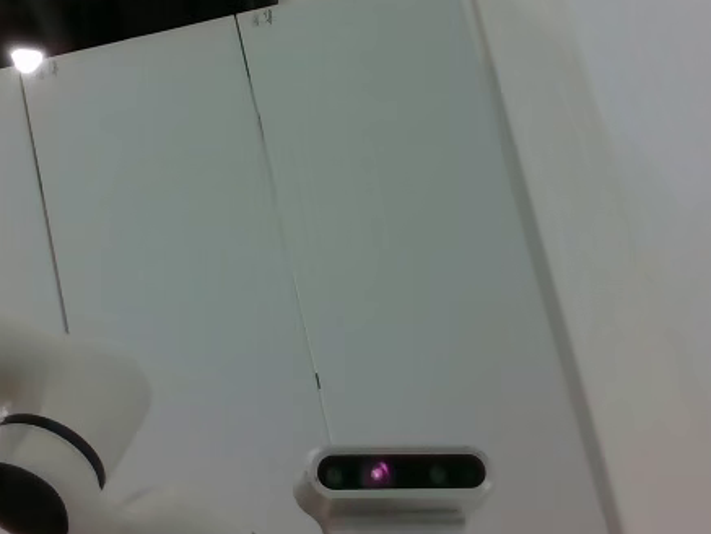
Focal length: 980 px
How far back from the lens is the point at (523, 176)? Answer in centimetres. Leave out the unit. 159.9
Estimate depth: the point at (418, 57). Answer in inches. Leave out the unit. 64.7
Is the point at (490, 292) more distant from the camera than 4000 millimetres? No
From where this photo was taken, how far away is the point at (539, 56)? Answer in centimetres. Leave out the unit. 141.0
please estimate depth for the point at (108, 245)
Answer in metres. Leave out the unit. 1.615
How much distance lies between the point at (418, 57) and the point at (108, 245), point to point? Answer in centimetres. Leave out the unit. 60.5
